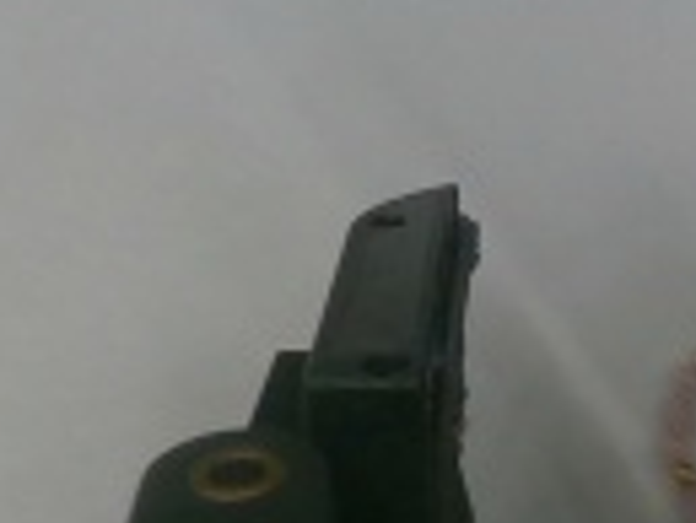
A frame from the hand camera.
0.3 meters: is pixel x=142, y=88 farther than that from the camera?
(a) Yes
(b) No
(b) No
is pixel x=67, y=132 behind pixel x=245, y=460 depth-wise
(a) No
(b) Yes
(b) Yes
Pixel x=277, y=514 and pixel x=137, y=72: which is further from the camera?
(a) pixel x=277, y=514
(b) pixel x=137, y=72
(b) pixel x=137, y=72
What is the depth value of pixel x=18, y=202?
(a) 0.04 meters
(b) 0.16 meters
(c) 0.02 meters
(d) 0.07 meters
(b) 0.16 meters
